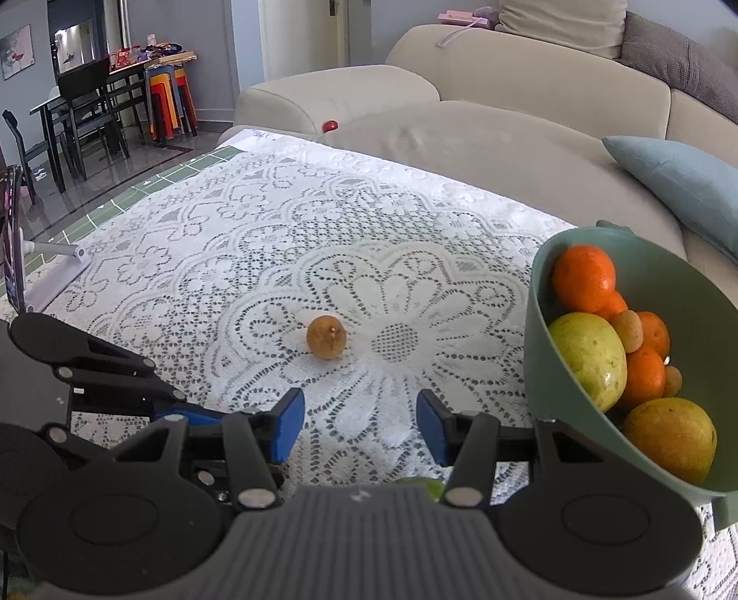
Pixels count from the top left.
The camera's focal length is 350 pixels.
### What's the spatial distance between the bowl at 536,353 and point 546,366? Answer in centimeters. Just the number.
1.2

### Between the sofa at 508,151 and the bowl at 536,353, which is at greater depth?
sofa

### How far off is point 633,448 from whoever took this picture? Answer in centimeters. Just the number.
9.3

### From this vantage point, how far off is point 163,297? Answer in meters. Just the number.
0.277

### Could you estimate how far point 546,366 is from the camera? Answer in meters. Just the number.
0.139

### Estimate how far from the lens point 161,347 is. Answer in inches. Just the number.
9.3

